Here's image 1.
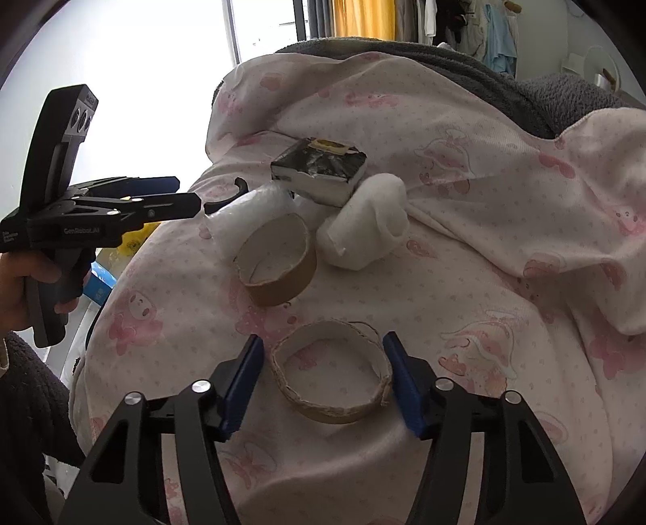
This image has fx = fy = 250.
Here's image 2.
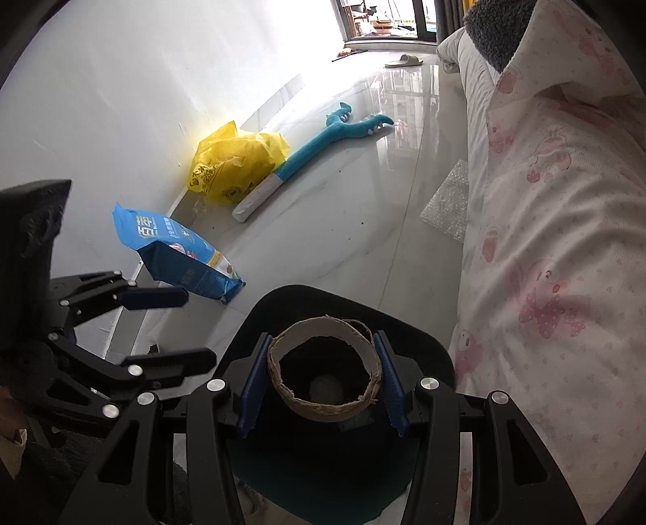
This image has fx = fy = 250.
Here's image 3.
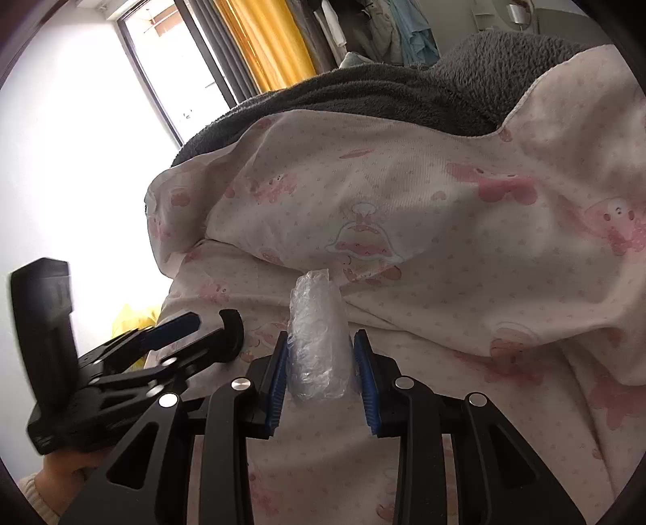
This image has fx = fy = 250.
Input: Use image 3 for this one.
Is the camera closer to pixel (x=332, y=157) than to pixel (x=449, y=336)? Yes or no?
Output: No
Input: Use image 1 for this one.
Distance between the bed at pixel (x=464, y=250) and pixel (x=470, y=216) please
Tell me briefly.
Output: Straight line: 1 in.
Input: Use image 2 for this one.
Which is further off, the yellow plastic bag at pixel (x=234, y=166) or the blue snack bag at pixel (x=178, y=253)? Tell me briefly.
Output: That's the yellow plastic bag.
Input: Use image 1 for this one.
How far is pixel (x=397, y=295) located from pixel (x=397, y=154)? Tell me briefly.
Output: Approximately 5 in.
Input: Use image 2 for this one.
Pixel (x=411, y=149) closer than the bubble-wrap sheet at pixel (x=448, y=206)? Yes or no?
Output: No
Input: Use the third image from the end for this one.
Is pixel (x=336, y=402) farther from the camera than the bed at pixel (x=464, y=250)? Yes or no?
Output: No
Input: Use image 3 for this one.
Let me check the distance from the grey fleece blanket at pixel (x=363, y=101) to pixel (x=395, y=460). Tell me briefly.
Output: ~12 in
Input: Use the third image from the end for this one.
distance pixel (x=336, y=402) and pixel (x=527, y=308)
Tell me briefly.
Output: ~5 in
